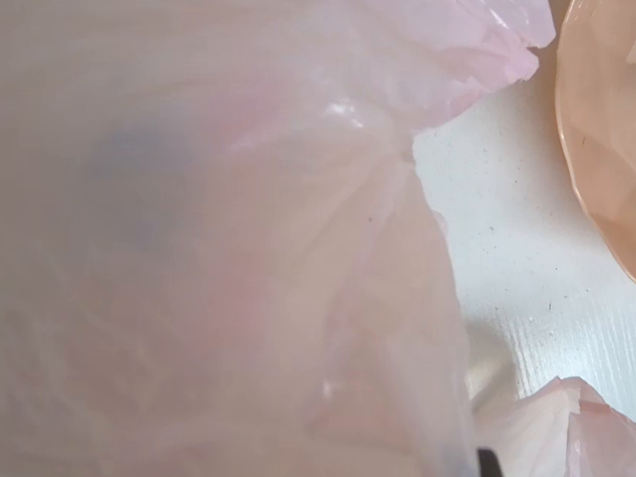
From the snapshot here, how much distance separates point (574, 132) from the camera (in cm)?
29.1

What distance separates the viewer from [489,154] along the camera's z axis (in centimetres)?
29.9

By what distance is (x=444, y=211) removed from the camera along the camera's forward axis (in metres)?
0.298

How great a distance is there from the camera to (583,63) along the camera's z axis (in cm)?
29.0

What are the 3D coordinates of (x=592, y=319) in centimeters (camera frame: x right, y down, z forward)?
(18.9, 5.5, 31.2)

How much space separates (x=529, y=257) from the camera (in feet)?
1.001

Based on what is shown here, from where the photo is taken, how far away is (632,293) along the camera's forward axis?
314 mm

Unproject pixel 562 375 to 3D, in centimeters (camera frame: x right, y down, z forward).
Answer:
(16.4, 8.8, 31.1)

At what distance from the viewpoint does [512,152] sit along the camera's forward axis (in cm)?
30.1

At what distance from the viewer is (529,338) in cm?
30.7

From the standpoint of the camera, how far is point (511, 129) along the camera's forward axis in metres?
0.300
